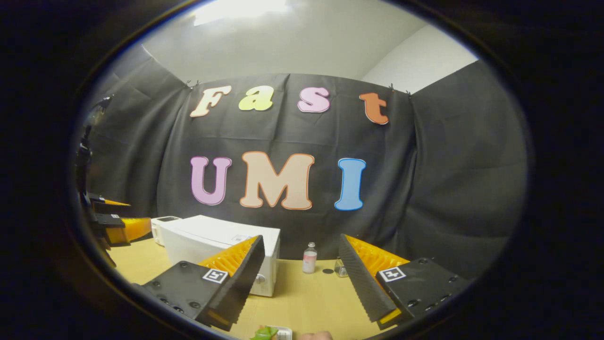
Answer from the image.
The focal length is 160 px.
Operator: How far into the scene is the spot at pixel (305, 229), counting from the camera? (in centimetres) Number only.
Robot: 74.0
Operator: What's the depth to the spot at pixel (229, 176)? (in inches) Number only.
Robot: 28.9
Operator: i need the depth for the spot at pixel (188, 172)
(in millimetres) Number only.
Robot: 676
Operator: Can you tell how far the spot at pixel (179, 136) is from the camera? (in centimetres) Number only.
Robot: 64.1
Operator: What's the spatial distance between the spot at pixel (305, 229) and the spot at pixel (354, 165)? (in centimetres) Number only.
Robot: 47.1
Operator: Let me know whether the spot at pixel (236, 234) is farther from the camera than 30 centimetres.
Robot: Yes
